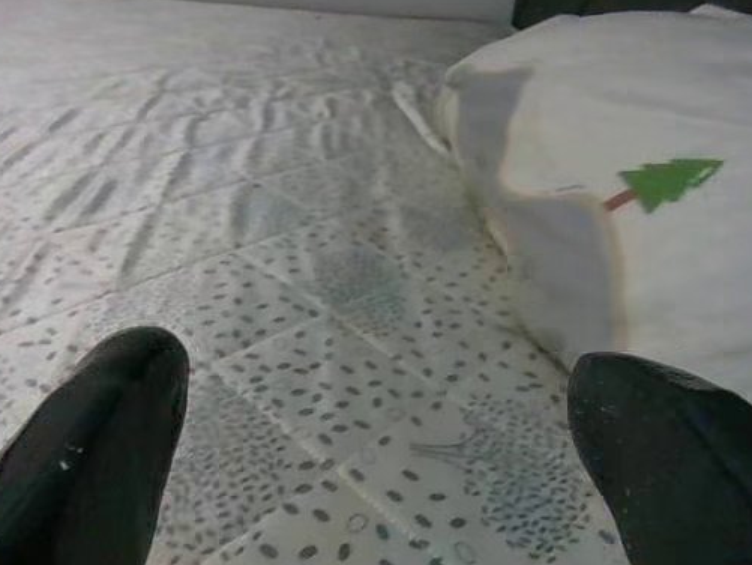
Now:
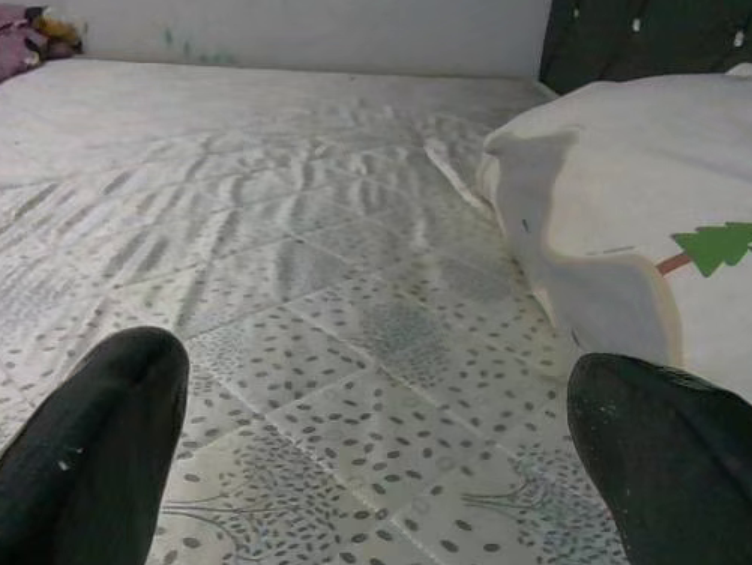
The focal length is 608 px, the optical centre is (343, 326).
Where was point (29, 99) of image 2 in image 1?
out of view
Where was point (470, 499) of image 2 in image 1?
[418, 449]
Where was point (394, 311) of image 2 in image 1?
[350, 259]
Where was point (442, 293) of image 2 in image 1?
[401, 241]
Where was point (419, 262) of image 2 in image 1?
[379, 209]
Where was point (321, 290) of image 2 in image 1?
[276, 236]
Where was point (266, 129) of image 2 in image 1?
[225, 68]
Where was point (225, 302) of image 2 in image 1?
[174, 248]
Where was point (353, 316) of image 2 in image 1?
[308, 263]
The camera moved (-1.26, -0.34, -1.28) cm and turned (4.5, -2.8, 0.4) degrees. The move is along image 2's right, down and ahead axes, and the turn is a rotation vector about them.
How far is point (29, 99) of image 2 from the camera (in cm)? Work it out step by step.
In image 1: out of view, so can't triangulate
Depth ≈ 103.5 cm
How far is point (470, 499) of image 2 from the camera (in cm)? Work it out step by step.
In image 1: (418, 449)
Lens distortion: small
Corrected for the turn = (418, 449) rotated by (-4.5, 2.8, -0.4) degrees = (451, 500)
Parallax in x = 451 - 470 = -19 px
Pixels from centre = 451 - 343 = 108 px
Depth = (focal length · move right - pixels from centre · move ahead) / parallax = (608 · (-1.26) - 108 · (-1.28)) / (-19) = (-766.08 - (-138.24)) / (-19) = -627.84 / (-19) = 33.0 cm
